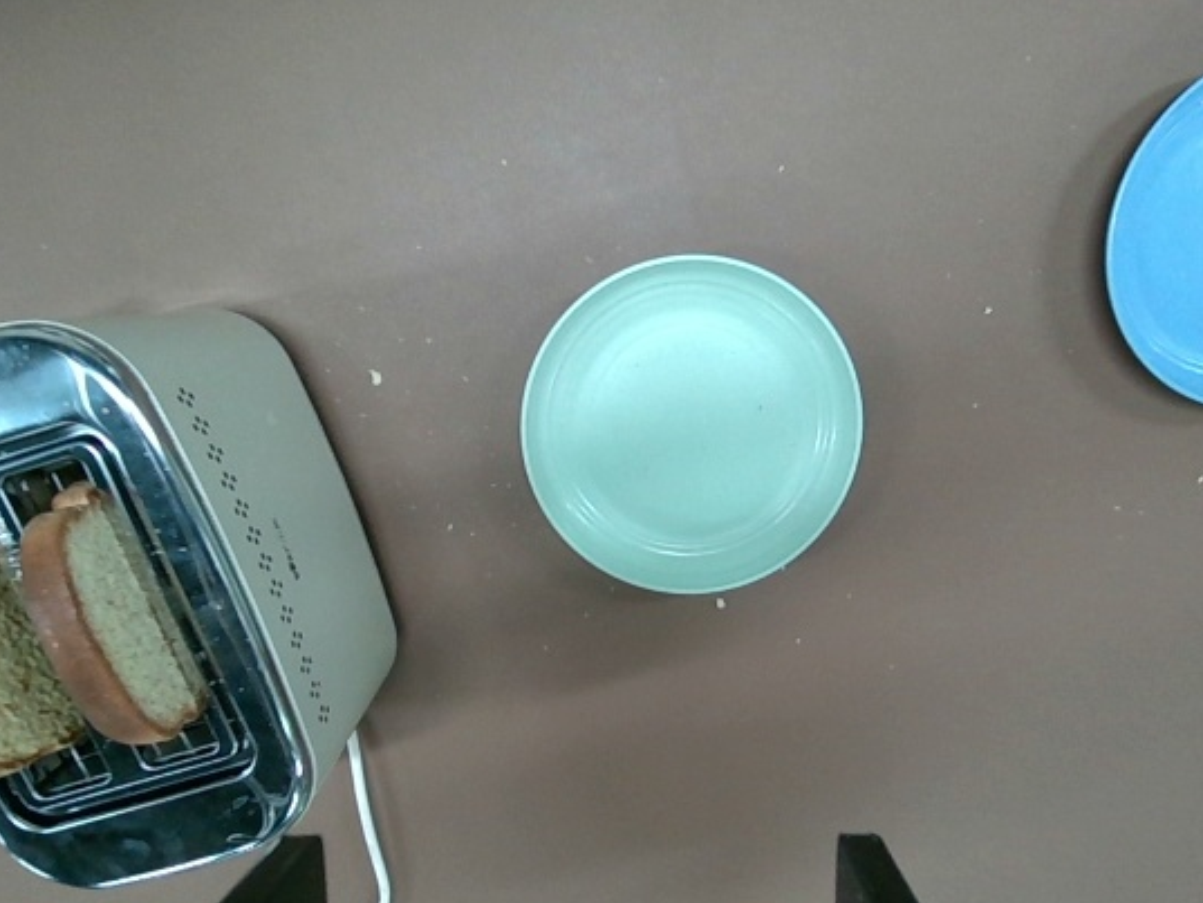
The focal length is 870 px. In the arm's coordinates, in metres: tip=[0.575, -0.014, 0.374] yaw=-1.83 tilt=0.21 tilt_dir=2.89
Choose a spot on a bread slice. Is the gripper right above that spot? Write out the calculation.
Bread slice: at (117, 648)
Spot straight below the gripper: (620, 441)
Offset right in the image ≈ -0.192 m
Offset up in the image ≈ -0.032 m
Image right, in the arm's axes = (cos(yaw), sin(yaw)) = (cos(-1.83), sin(-1.83)) = (-0.256, -0.967)
Image up, in the arm's axes = (-sin(yaw), cos(yaw)) = (0.967, -0.256)
Move = offset right × image right + offset up × image up = -0.192 × (-0.256, -0.967) + (-0.032) × (0.967, -0.256) = (0.018, 0.194) m
New position = tip + move = (0.575, -0.014) + (0.018, 0.194) = (0.593, 0.180) m
Length of the move = √(0.018² + 0.194²) = 0.195 m
Lined up (within 0.02 m)? 0.195 ≥ 0.02, so no
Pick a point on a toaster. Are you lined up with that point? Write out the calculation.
Toaster: at (180, 413)
Spot straight below the gripper: (620, 441)
Offset right in the image ≈ -0.183 m
Offset up in the image ≈ 0.049 m
Image right, in the arm's axes = (cos(yaw), sin(yaw)) = (cos(-1.83), sin(-1.83)) = (-0.256, -0.967)
Image up, in the arm's axes = (-sin(yaw), cos(yaw)) = (0.967, -0.256)
Move = offset right × image right + offset up × image up = -0.183 × (-0.256, -0.967) + 0.049 × (0.967, -0.256) = (0.094, 0.164) m
New position = tip + move = (0.575, -0.014) + (0.094, 0.164) = (0.669, 0.150) m
Length of the move = √(0.094² + 0.164²) = 0.189 m
Lined up (within 0.02 m)? 0.189 ≥ 0.02, so no
